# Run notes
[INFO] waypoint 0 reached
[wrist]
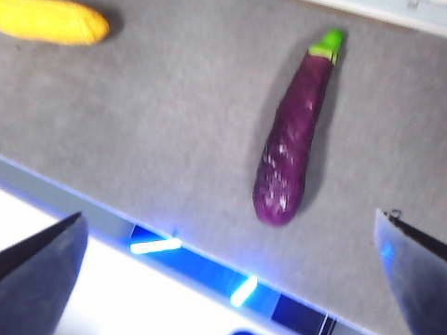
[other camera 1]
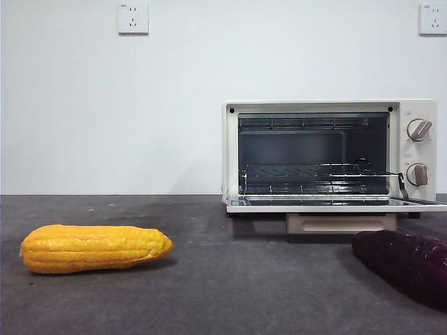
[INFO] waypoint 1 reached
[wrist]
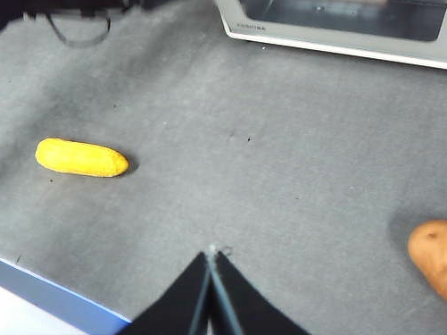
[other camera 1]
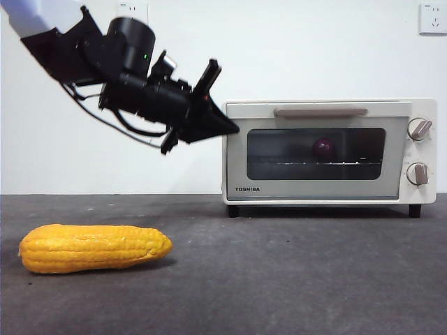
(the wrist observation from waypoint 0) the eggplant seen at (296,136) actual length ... 6.1in
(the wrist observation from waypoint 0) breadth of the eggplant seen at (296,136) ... 1.3in
